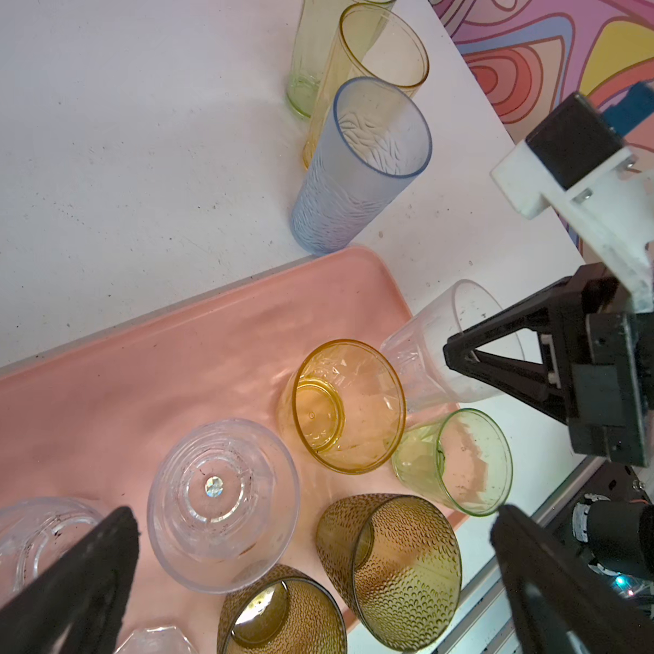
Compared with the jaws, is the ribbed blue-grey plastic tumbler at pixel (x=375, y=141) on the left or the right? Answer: right
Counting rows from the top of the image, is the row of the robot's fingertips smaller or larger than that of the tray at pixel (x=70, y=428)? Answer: larger
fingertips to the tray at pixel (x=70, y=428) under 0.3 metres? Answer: yes
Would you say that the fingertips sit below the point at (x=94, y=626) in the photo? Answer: no
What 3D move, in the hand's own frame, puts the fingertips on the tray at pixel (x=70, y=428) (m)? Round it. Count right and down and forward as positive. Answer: -0.17, 0.09, 0.14
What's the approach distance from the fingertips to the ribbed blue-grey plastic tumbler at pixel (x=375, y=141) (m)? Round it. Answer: 0.29
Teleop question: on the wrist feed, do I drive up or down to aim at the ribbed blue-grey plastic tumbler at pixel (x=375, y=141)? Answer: up
